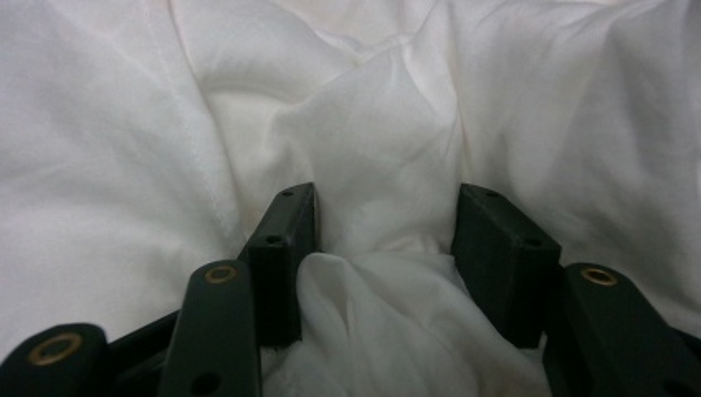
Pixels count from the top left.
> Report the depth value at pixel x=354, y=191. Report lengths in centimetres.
12.2 cm
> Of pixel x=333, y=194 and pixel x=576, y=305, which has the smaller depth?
pixel x=576, y=305
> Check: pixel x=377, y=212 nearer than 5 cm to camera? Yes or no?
no
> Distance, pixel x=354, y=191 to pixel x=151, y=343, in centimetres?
7.4 cm
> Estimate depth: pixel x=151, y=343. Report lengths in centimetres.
6.6 cm
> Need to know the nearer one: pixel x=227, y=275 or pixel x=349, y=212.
pixel x=227, y=275
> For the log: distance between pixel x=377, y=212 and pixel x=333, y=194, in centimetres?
1.8 cm
